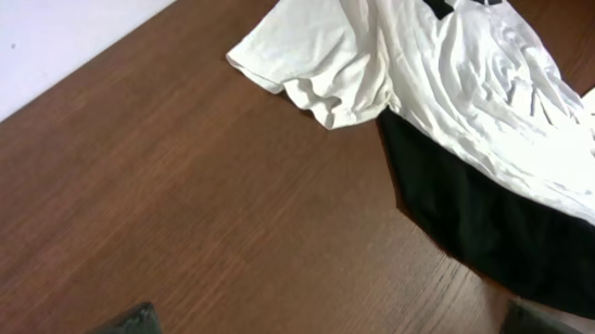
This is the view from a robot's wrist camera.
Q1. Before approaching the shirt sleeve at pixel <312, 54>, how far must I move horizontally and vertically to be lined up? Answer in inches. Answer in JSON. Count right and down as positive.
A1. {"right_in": -0.9, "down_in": -1.6}

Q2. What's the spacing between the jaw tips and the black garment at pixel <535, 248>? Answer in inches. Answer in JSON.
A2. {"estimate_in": 12.4}

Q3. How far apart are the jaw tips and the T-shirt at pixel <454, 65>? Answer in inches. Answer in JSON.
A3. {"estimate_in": 14.7}

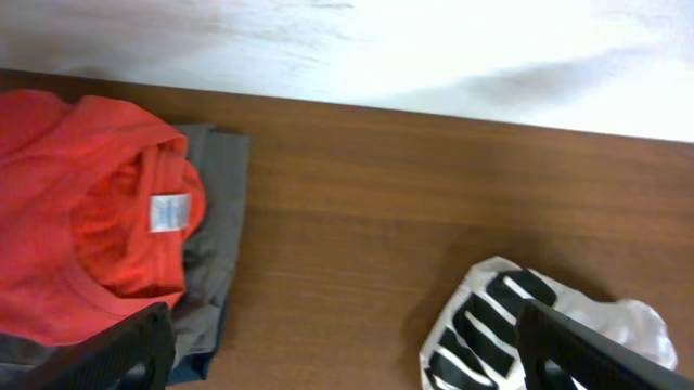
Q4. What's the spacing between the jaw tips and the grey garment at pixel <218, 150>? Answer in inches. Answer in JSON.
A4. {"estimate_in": 14.0}

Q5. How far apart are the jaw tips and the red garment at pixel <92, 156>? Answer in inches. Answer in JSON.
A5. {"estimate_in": 13.5}

